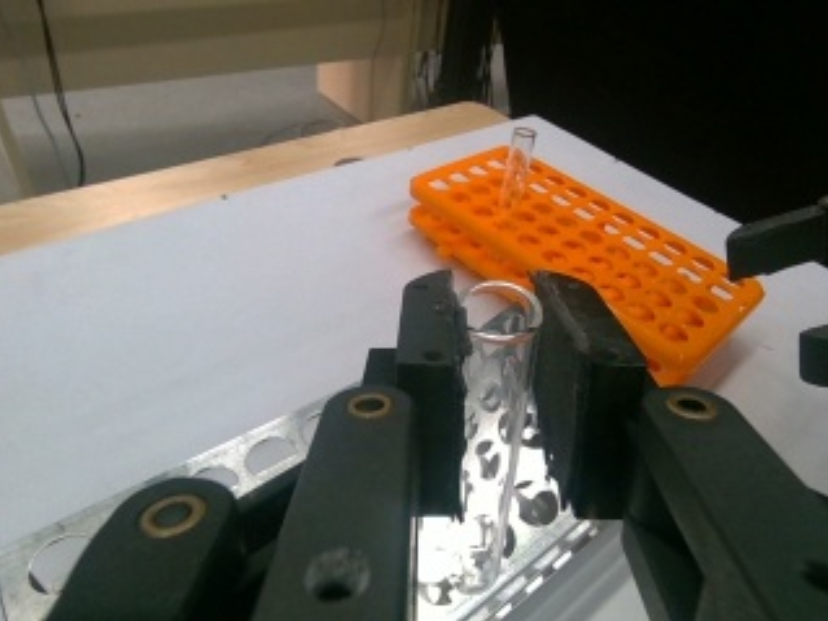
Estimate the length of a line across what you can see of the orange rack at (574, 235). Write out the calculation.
True size ≈ 23.9 cm
Edges: (435, 172), (722, 340)
Size in pixels = √((722 − 435)² + (340 − 172)²) = 333 px
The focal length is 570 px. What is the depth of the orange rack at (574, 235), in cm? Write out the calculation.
Distance = focal length × true size ÷ size in pixels = 570 × 23.9 ÷ 333 = 40.9 cm
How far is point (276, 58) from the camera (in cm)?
157.0
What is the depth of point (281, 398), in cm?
32.1
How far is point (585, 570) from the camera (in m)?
0.269
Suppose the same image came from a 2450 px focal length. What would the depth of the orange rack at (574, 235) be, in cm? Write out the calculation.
Distance = focal length × true size ÷ size in pixels = 2450 × 23.9 ÷ 333 = 175.8 cm
